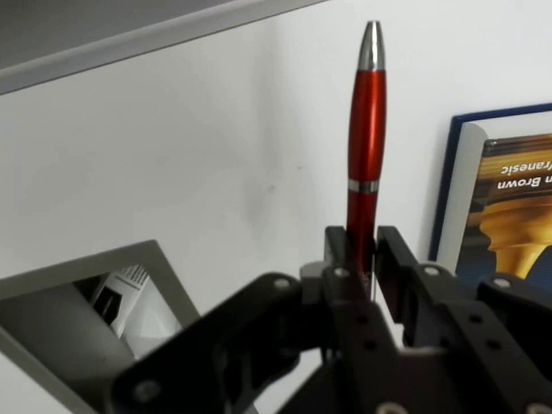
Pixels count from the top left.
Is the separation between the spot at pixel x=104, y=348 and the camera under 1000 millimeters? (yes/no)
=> Yes.
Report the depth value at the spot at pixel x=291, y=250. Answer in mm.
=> 323 millimeters.
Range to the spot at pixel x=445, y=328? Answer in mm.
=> 97 millimeters.
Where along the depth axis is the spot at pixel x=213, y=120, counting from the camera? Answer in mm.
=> 252 millimeters.
